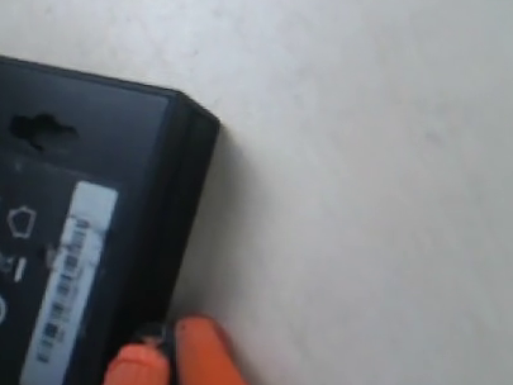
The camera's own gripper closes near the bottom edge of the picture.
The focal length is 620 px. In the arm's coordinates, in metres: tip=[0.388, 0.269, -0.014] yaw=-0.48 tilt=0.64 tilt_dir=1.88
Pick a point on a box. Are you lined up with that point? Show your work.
Box: at (41, 279)
Spot straight below the gripper: (190, 361)
Error right in the image ~ -0.017 m
Error up in the image ~ 0.016 m
Image right, in the arm's axes = (cos(yaw), sin(yaw)) = (cos(-0.48), sin(-0.48)) = (0.887, -0.462)
Image up, in the arm's axes = (-sin(yaw), cos(yaw)) = (0.462, 0.887)
Move = error right * image right + error up * image up = -0.017 * (0.887, -0.462) + 0.016 * (0.462, 0.887) = (-0.008, 0.022) m
Goal = tip + move = (0.388, 0.269) + (-0.008, 0.022) = (0.380, 0.291) m
Length of the move = sqrt((-0.008)**2 + 0.022**2) = 0.023 m
Lined up (within 0.02 m)? 0.023 >= 0.02, so no
